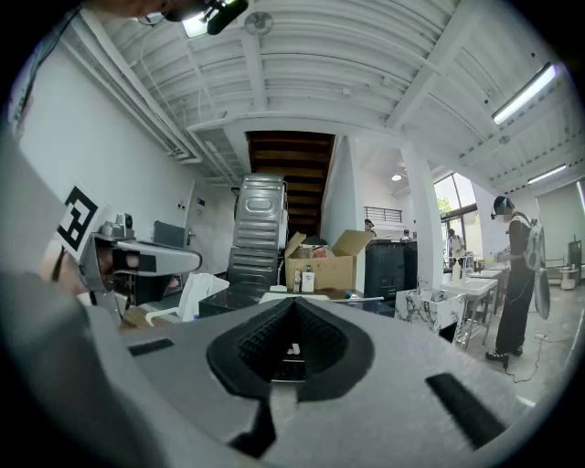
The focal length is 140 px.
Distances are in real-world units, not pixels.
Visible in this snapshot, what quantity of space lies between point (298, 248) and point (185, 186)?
7.966ft

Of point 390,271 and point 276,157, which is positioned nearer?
point 390,271

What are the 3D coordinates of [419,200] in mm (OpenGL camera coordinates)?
(1512, 363, -1303)

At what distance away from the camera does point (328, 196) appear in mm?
2551

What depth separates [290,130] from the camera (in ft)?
5.038

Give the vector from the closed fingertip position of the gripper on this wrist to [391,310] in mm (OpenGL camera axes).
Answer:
(541, -382, -489)

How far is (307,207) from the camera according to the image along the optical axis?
277.6 centimetres

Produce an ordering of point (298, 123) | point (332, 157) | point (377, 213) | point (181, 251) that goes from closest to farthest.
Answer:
point (181, 251) < point (298, 123) < point (332, 157) < point (377, 213)

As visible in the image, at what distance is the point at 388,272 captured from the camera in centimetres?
135.4

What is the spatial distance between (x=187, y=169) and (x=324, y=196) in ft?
9.280

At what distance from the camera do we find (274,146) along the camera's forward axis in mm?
1893

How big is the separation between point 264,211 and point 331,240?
1.304 meters

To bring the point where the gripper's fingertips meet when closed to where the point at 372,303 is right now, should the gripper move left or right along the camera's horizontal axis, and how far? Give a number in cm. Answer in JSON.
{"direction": "right", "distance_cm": 48.1}

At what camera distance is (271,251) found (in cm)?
133.6

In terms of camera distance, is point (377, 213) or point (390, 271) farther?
point (377, 213)

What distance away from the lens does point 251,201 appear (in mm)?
1406

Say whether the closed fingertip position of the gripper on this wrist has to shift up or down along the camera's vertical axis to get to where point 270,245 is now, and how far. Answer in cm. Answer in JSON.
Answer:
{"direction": "down", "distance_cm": 9.4}

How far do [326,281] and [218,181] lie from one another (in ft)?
10.831

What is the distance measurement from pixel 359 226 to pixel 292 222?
178.6cm

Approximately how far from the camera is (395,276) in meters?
1.346

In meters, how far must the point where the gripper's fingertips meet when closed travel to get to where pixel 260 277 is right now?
1.295

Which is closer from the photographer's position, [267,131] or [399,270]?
[399,270]

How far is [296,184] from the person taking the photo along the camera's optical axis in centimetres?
235.9

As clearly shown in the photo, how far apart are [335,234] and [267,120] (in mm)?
1802

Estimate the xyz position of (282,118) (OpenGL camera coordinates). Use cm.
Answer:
(-12.8, 132.2, -135.3)

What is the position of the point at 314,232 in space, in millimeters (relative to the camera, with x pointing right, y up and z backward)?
(483, -44, -3123)

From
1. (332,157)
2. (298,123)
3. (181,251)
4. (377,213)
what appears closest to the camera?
(181,251)
